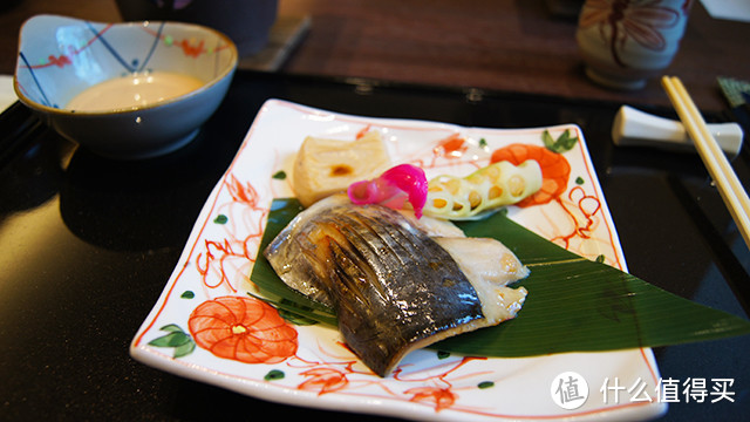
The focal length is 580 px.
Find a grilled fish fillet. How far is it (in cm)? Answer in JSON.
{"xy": [395, 277], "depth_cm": 21.8}
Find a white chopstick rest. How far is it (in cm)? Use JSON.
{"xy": [668, 133], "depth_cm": 32.9}
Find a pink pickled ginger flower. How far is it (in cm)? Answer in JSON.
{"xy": [393, 189], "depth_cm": 25.8}
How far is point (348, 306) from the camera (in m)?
0.215
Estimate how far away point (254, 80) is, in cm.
39.6
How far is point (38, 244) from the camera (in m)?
0.266
